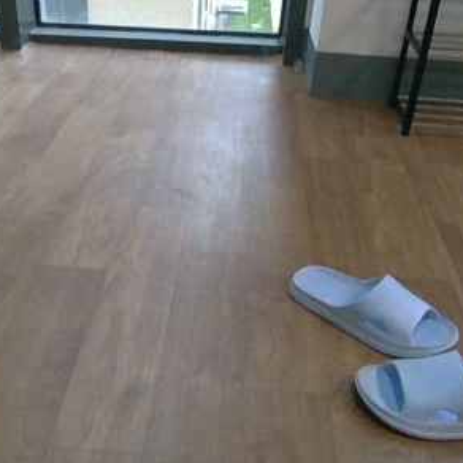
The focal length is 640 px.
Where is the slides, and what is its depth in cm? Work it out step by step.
Location: (371, 311)
Opposite edges: (305, 266), (447, 351)
Span in pixels = √((447 − 305)² + (351 − 266)²) = 165 px
Real span ≈ 22.5 cm
Distance from the camera = focal length × real span ÷ span in pixels = 640 × 22.5 ÷ 165 = 87.3 cm
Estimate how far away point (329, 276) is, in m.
0.902
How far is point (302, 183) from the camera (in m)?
1.179
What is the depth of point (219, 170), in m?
1.220
